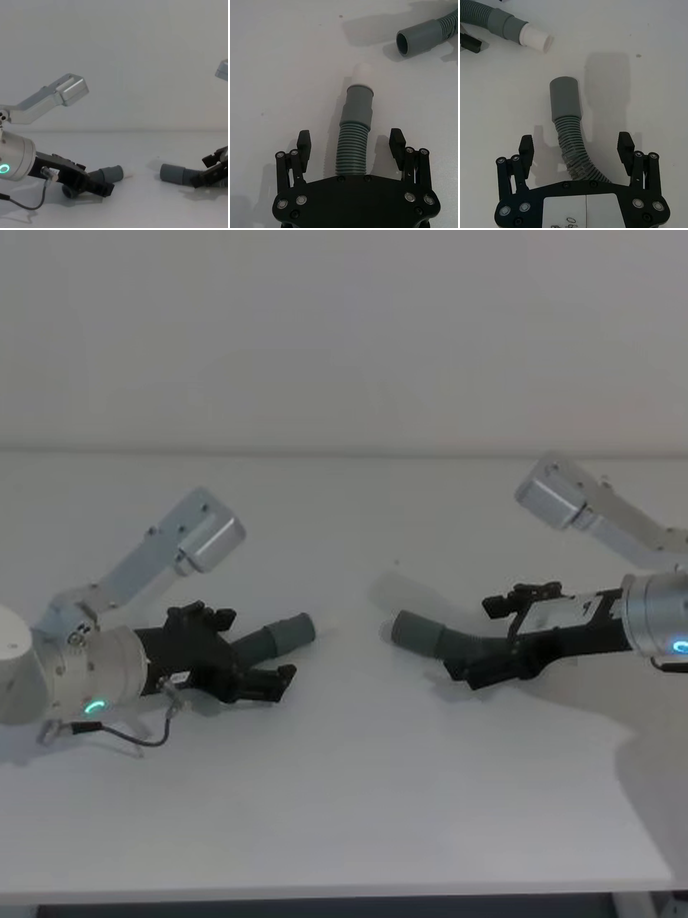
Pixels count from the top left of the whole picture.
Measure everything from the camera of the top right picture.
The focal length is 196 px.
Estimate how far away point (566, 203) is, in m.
0.104
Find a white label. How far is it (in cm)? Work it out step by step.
Pixel: (585, 216)
Opposite edges: (543, 215), (622, 215)
Apparent size = 622 − 543 = 79 px
Physical size ≈ 4.0 cm
Depth = focal length × physical size / apparent size = 196 × 4.0 / 79 = 9.9 cm
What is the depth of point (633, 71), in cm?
21.6
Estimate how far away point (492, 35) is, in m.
0.239
